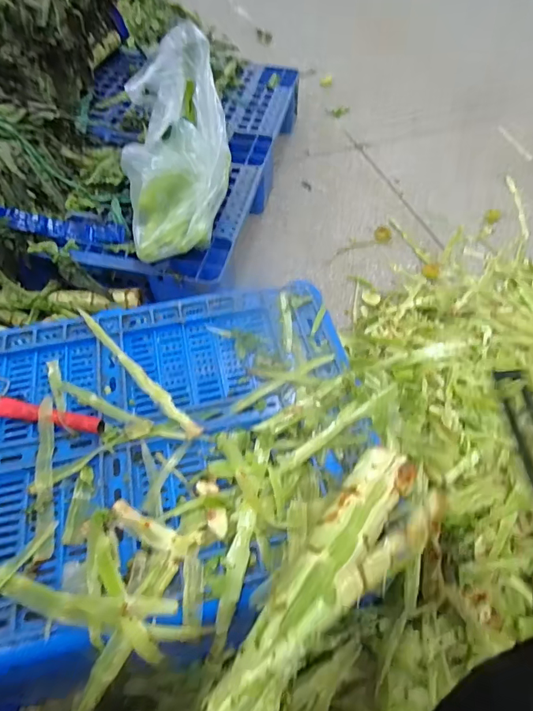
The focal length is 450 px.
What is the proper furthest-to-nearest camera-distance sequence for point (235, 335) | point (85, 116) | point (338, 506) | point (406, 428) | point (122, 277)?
1. point (85, 116)
2. point (122, 277)
3. point (406, 428)
4. point (235, 335)
5. point (338, 506)

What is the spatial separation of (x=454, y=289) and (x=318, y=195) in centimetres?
49.3

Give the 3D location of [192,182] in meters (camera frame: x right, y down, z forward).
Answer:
(-0.148, -0.344, 0.894)

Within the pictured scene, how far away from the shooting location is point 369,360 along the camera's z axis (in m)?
0.934

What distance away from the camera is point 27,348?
1.947ft

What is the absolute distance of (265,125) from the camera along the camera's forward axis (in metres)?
1.286

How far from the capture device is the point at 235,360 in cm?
57.6

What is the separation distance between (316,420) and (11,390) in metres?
0.368

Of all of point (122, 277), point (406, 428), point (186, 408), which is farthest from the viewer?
point (122, 277)

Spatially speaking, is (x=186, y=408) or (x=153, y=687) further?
(x=153, y=687)

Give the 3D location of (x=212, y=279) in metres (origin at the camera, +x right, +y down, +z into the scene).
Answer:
(-0.114, -0.161, 0.949)

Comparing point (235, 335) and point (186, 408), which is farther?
point (235, 335)

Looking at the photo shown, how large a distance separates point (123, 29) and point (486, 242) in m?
1.349

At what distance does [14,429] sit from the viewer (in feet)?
1.719

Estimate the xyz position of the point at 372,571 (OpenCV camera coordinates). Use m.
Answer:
(0.092, 0.186, 0.388)

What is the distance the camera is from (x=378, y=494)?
41.9cm

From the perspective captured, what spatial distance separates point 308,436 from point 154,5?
2.353m

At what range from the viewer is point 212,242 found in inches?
39.47

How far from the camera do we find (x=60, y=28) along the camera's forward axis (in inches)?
45.92

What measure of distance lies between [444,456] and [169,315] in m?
0.437

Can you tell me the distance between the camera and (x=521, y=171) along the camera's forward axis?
4.767 ft

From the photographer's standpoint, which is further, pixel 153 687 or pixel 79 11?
pixel 79 11

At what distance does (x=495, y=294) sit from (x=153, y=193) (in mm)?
801
